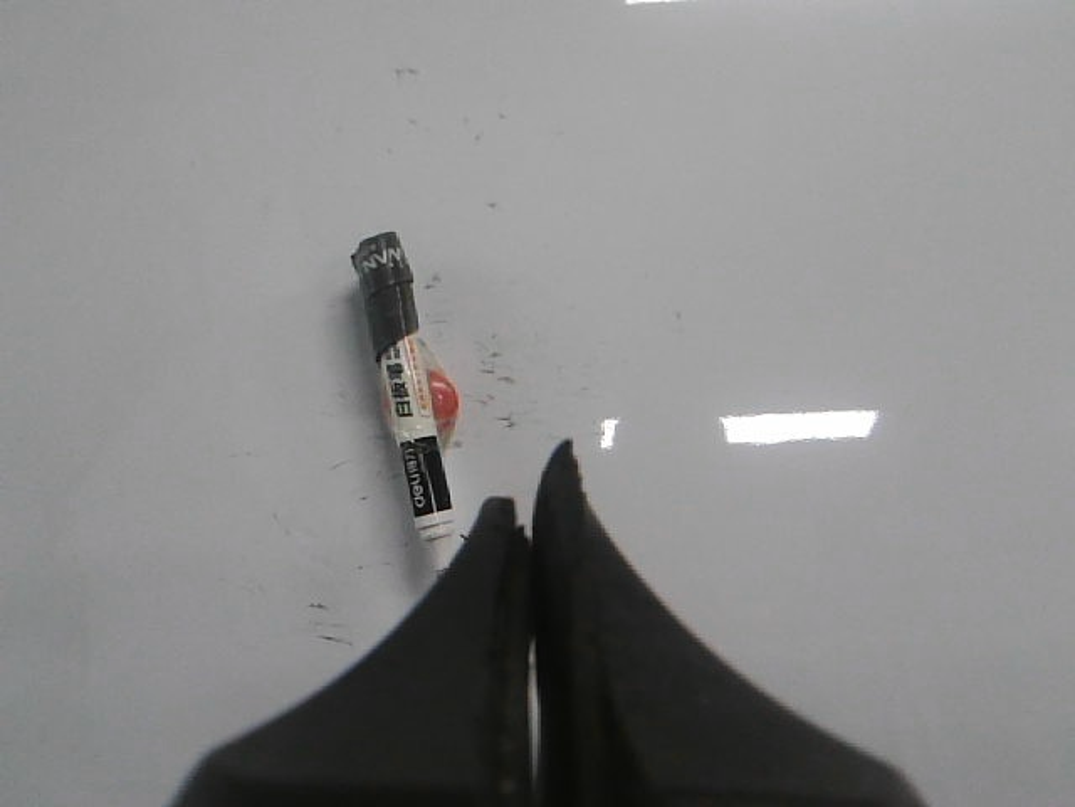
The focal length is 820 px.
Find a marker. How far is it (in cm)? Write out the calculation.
Pixel: (382, 268)
Opposite edges: (375, 236), (442, 536)
Size in the image = √((442 - 375)² + (536 - 236)²) = 307 px
Physical size ≈ 11.7 cm
Depth = focal length × physical size / size in the image = 820 × 11.7 / 307 = 31.3 cm
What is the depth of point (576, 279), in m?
0.344
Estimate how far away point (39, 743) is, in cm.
31.8
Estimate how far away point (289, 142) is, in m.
0.354
